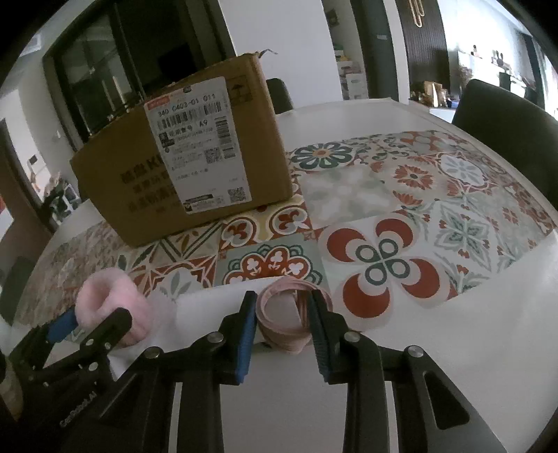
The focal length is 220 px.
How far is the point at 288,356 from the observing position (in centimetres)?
12.0

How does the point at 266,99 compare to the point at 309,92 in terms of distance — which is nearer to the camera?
the point at 266,99

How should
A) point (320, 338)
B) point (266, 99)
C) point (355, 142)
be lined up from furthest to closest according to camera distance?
point (355, 142) → point (266, 99) → point (320, 338)

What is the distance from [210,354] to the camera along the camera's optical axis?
6.7 centimetres

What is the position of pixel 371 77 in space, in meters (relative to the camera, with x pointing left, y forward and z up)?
(-1.375, 2.391, 2.509)

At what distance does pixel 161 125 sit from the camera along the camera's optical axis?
0.475 feet

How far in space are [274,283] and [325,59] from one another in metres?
1.459

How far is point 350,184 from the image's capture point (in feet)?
0.734

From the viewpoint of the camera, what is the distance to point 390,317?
0.395 ft

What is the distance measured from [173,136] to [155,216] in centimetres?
9.9

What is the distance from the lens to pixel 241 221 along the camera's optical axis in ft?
0.725

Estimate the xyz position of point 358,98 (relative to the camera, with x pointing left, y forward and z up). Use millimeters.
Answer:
(-1224, 2743, 2269)

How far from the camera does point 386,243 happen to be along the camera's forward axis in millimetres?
161

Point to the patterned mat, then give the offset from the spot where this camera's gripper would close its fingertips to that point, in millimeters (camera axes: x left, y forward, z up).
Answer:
(383, 216), offset (-92, 52, 58)

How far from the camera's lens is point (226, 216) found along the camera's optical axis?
23.2cm

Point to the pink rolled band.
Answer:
(289,317)

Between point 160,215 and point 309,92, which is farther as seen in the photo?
point 309,92

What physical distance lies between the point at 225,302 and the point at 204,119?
0.144 m

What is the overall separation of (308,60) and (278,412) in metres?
1.506
